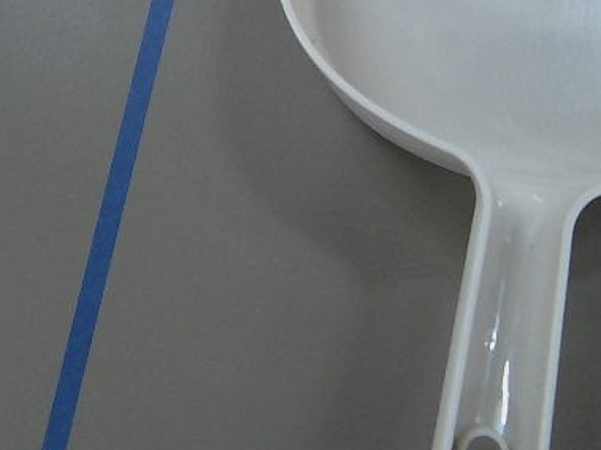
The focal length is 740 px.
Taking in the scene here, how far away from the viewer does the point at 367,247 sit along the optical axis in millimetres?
302

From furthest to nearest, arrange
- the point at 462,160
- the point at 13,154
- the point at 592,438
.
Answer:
the point at 13,154 > the point at 592,438 > the point at 462,160

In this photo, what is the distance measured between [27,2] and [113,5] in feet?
0.130

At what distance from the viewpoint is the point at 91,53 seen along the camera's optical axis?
0.319m

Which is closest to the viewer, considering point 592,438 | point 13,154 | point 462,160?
point 462,160

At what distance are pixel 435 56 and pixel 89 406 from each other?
0.203 meters

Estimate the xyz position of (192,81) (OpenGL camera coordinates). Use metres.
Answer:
(-0.046, 0.062, -0.314)

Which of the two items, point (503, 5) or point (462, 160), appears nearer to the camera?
point (462, 160)

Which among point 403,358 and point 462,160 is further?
point 403,358

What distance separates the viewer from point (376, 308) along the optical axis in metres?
0.300

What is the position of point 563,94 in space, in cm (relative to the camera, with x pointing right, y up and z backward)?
(10.7, 5.4, -30.2)

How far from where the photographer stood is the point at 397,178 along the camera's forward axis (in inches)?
11.98

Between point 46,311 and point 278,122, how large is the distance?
0.410ft

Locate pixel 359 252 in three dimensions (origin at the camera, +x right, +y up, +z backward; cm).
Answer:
(2.4, -1.1, -30.2)

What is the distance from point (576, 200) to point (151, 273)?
16.8cm

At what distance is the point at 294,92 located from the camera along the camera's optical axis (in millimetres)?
311

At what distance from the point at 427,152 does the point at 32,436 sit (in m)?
0.195

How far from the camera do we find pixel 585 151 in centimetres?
29.8

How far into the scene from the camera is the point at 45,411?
30.3 cm

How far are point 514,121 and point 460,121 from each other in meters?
0.022

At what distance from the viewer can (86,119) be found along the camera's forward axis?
31.6 centimetres

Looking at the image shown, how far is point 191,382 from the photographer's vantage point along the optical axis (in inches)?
11.85
